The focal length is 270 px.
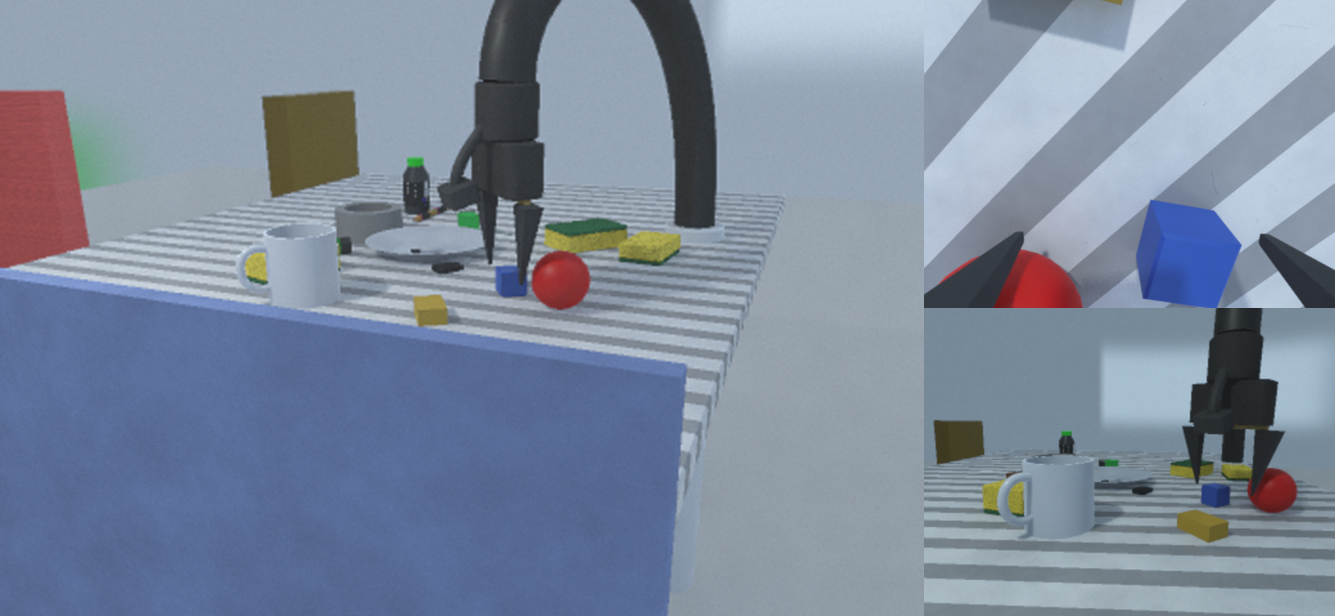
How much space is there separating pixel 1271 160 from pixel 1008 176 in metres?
0.12

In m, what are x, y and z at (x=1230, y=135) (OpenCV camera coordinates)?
(0.045, -0.008, 0.126)

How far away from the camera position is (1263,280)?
0.489ft

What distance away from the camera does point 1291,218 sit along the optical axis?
14.0 centimetres

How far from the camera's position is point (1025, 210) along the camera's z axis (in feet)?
0.42

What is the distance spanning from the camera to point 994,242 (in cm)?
13.1

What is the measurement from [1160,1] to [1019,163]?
3.49 inches

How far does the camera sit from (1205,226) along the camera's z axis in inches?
4.50

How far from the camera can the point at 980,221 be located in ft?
0.42

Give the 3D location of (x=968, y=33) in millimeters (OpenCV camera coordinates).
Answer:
(-63, -47, 106)

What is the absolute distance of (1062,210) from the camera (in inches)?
5.09

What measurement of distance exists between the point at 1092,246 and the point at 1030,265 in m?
0.04

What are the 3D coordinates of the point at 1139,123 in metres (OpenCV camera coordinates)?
(0.004, -0.013, 0.121)

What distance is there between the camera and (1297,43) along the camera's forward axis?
117mm

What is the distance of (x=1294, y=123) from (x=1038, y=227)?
0.13 metres

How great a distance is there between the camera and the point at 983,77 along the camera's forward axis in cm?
11.1
